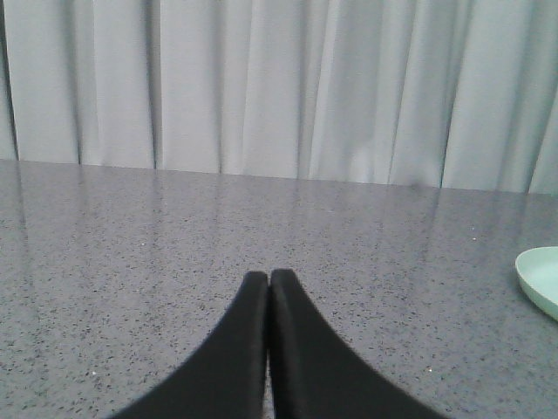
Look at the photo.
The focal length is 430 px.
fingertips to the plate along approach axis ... 28.6 cm
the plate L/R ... right
